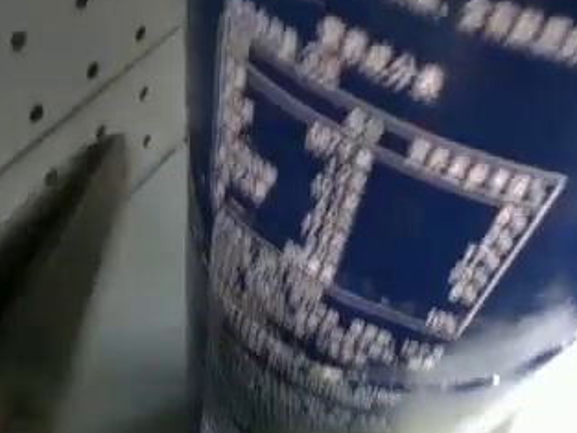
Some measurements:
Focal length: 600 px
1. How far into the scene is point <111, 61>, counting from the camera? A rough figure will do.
19 cm.
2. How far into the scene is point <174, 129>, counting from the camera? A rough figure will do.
25 cm.
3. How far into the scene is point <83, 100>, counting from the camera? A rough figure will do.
19 cm.
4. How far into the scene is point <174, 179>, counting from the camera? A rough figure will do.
25 cm.
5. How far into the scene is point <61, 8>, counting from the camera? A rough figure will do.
16 cm.
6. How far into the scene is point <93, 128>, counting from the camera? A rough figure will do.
20 cm.
